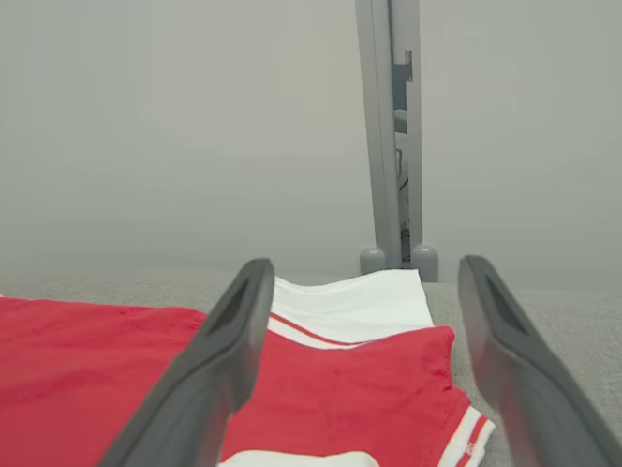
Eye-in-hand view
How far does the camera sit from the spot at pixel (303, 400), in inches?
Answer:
9.2 in
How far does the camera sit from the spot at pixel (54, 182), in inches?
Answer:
29.7 in
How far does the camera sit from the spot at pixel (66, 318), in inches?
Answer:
13.1 in
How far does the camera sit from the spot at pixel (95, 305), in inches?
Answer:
13.4 in
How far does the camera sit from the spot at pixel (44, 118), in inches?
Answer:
27.9 in
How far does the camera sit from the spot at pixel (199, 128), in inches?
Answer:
25.3 in
